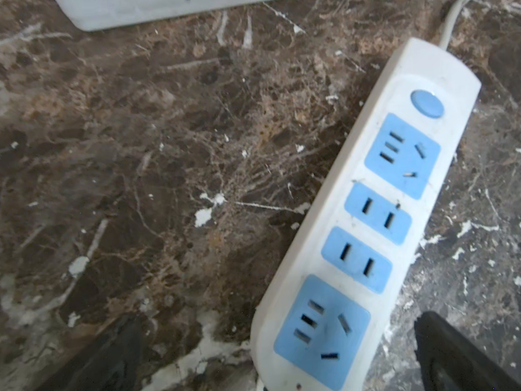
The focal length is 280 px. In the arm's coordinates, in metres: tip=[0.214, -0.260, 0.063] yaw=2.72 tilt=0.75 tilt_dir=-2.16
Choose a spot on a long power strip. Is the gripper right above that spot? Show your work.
Long power strip: pixel (320, 320)
Where the gripper would land: (265, 315)
Offset right in the image ≈ 0.024 m
Offset up in the image ≈ -0.002 m
Image right, in the arm's axes = (cos(yaw), sin(yaw)) = (cos(2.72), sin(2.72)) = (-0.912, 0.409)
Image up, in the arm's axes = (-sin(yaw), cos(yaw)) = (-0.409, -0.912)
Move = offset right × image right + offset up × image up = 0.024 × (-0.912, 0.409) + (-0.002) × (-0.409, -0.912) = (-0.021, 0.012) m
Goal = tip + move = (0.214, -0.260) + (-0.021, 0.012) = (0.193, -0.248) m
Length of the move = √((-0.021)² + 0.012²) = 0.024 m
Lined up (within 0.02 m)? 0.024 ≥ 0.02, so no
